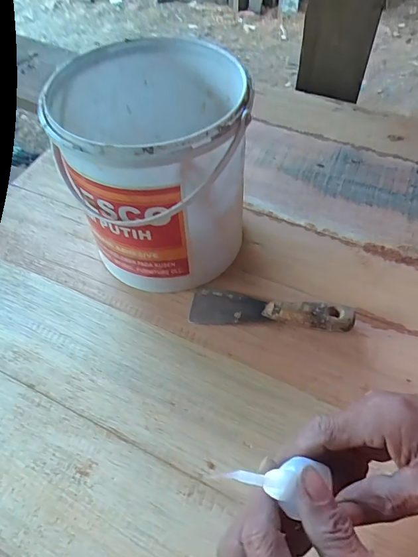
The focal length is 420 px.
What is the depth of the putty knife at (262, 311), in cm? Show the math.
Opposite edges: (191, 306), (355, 314)
True size parallel to the image plane ~ 17.0 cm
Size in pixels = sqrt((355 - 191)**2 + (314 - 306)**2) = 164 px
Depth = focal length * true size / size in pixels = 420 * 17.0 / 164 = 43.5 cm
